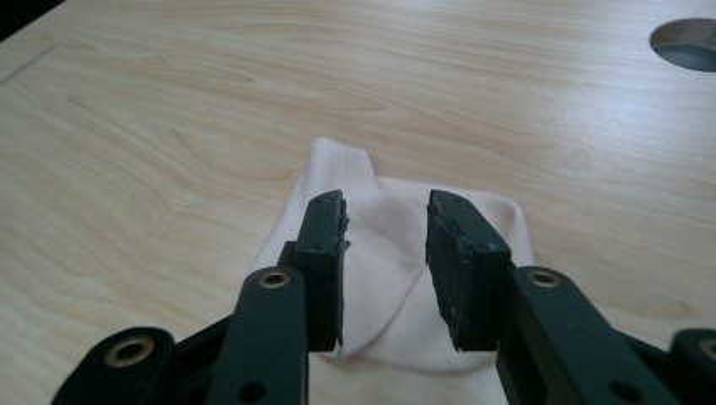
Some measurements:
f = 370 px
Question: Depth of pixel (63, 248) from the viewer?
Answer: approximately 7.6 in

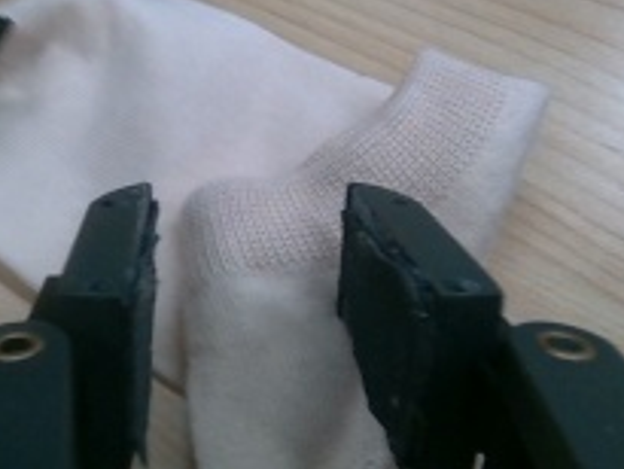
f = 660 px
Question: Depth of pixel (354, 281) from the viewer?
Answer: approximately 3.5 in

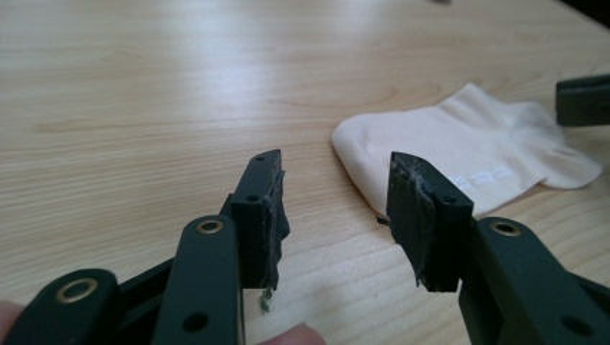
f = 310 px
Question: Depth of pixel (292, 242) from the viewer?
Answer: approximately 5.4 in

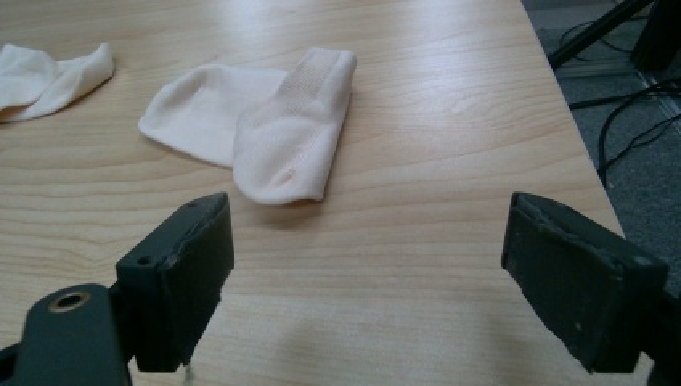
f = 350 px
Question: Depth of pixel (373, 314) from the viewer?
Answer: approximately 4.6 in

